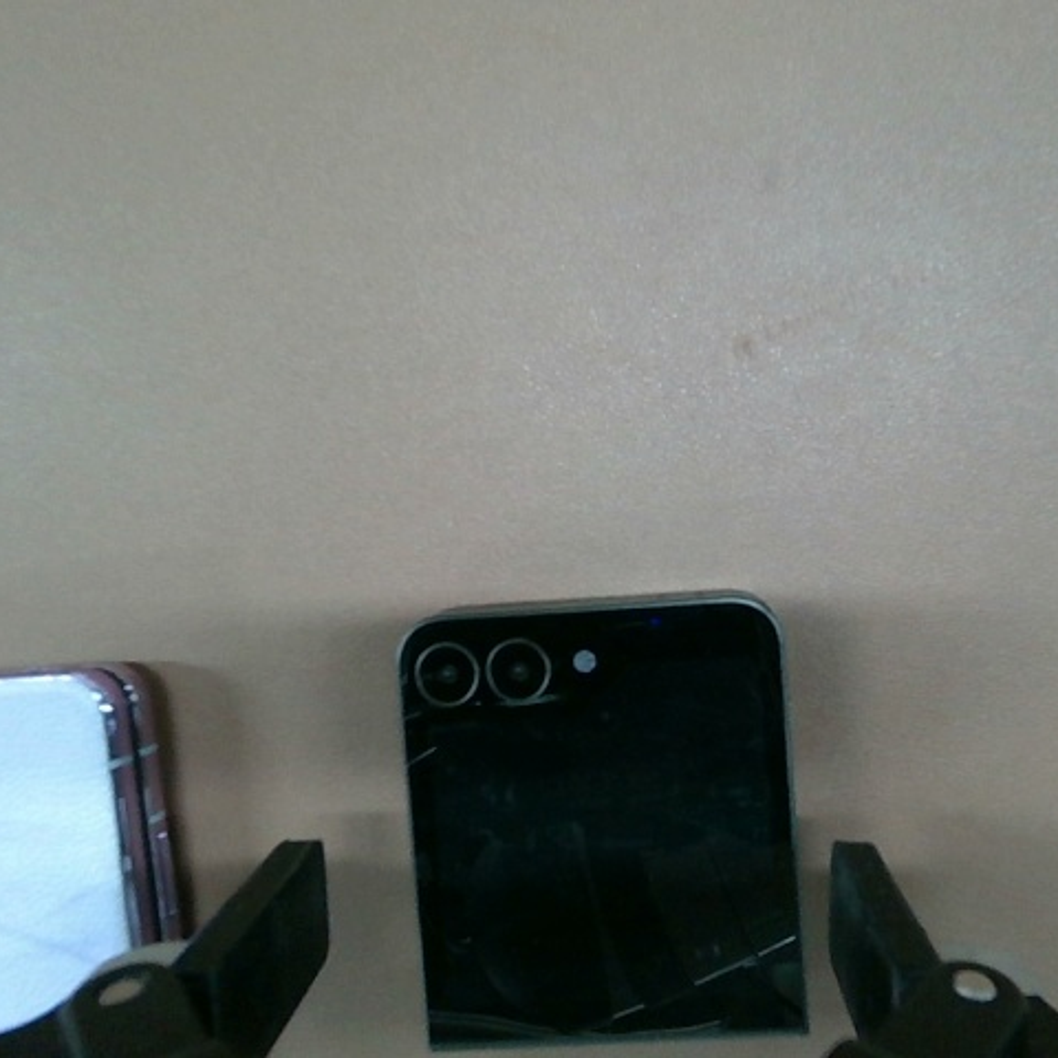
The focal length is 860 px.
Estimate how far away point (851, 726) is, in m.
0.17
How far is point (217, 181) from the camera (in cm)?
16.7
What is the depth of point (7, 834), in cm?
15.9
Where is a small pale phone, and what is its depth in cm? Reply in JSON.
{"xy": [45, 832], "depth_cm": 15.8}
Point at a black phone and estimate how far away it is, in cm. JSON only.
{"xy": [598, 743], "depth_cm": 15.5}
